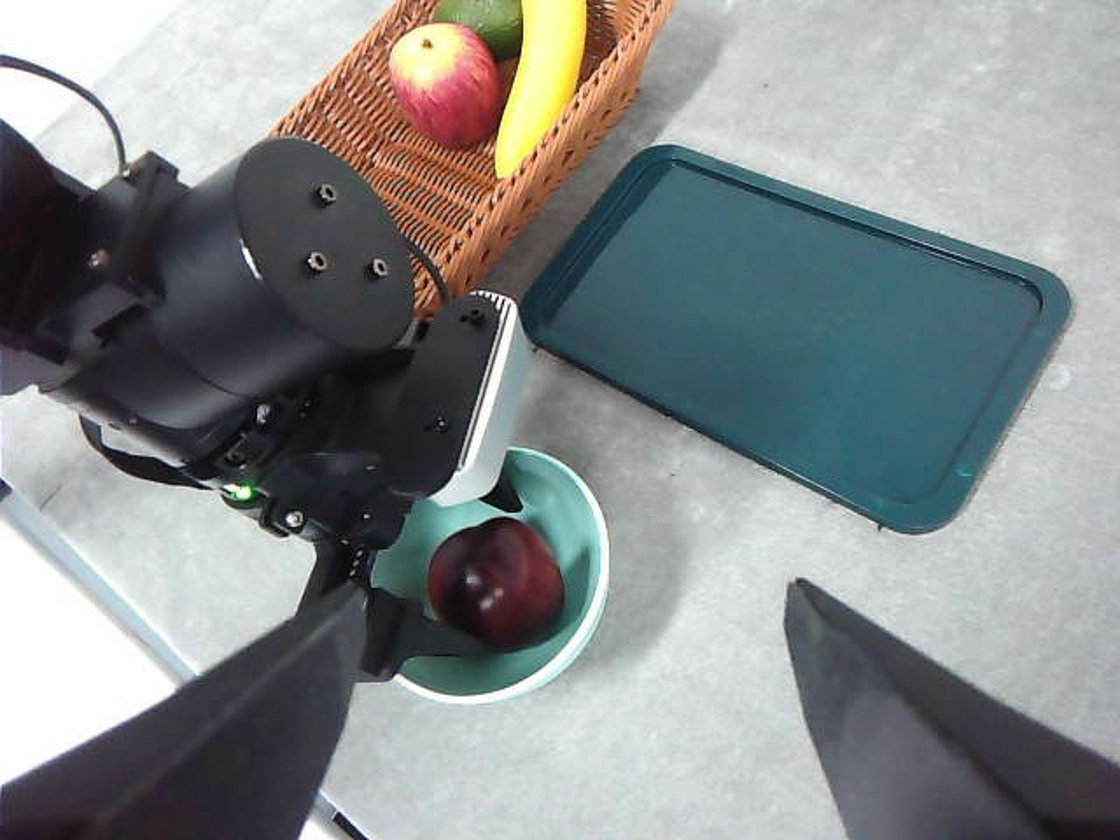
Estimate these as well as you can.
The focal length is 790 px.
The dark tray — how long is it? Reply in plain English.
close to 10.6in
